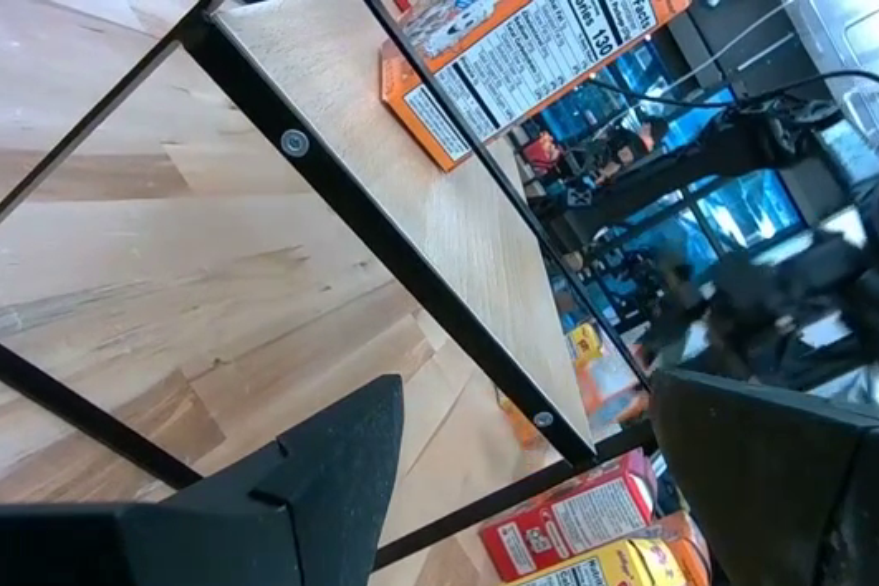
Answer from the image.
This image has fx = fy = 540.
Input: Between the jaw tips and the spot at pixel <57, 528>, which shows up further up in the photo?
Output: The jaw tips
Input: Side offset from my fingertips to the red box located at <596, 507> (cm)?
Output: Right 7.4 cm
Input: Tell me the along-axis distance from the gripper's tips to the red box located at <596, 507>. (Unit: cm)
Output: Around 20.2 cm
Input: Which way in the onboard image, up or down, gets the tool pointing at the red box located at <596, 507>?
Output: Down
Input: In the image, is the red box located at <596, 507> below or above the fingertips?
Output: Below
